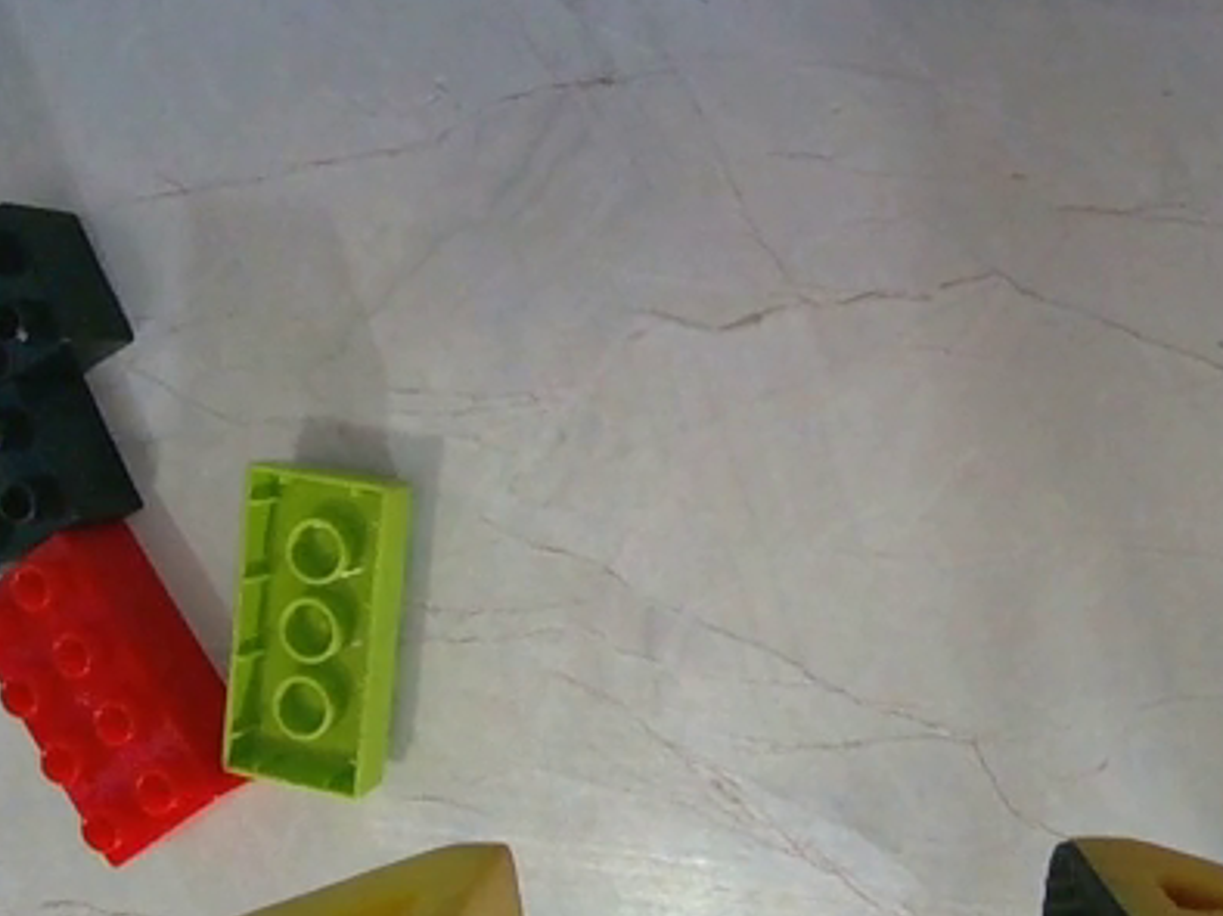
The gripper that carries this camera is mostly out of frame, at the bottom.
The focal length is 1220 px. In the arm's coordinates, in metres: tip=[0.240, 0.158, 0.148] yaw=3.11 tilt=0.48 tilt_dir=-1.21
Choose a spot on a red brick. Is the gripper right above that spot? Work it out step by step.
Red brick: at (91, 687)
Going straight down, the gripper lands at: (925, 619)
Offset right in the image: about -0.167 m
Offset up in the image: about -0.014 m
Image right, in the arm's axes = (cos(yaw), sin(yaw)) = (cos(3.11), sin(3.11)) = (-1.000, 0.032)
Image up, in the arm's axes = (-sin(yaw), cos(yaw)) = (-0.032, -1.000)
Move = offset right * image right + offset up * image up = -0.167 * (-1.000, 0.032) + (-0.014) * (-0.032, -1.000) = (0.167, 0.009) m
New position = tip + move = (0.240, 0.158) + (0.167, 0.009) = (0.407, 0.167) m
Length of the move = sqrt(0.167^2 + 0.009^2) = 0.167 m
Lined up (within 0.02 m)? 0.167 >= 0.02, so no
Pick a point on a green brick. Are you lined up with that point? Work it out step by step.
Green brick: at (318, 625)
Going straight down, the gripper lands at: (925, 619)
Offset right in the image: about -0.122 m
Offset up in the image: about -0.003 m
Image right, in the arm's axes = (cos(yaw), sin(yaw)) = (cos(3.11), sin(3.11)) = (-1.000, 0.032)
Image up, in the arm's axes = (-sin(yaw), cos(yaw)) = (-0.032, -1.000)
Move = offset right * image right + offset up * image up = -0.122 * (-1.000, 0.032) + (-0.003) * (-0.032, -1.000) = (0.122, -0.001) m
New position = tip + move = (0.240, 0.158) + (0.122, -0.001) = (0.362, 0.157) m
Length of the move = sqrt(0.122^2 + (-0.001)^2) = 0.122 m
Lined up (within 0.02 m)? 0.122 >= 0.02, so no
